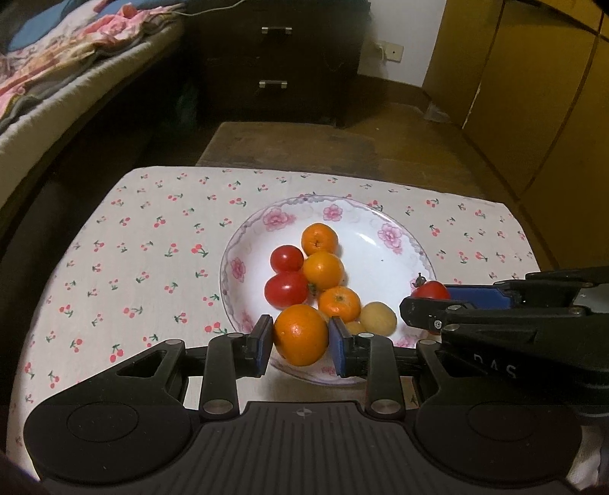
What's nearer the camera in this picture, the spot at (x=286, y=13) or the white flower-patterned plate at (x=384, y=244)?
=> Should be the white flower-patterned plate at (x=384, y=244).
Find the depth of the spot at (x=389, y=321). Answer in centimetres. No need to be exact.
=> Roughly 21 centimetres.
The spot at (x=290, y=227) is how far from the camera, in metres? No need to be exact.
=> Roughly 0.29 metres.
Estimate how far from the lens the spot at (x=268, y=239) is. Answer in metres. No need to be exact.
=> The camera is 0.27 metres from the spot at (x=268, y=239).
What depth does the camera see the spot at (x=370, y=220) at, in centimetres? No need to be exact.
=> Maybe 29 centimetres.
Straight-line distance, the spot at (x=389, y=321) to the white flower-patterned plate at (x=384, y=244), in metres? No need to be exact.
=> It comes to 0.09 metres.
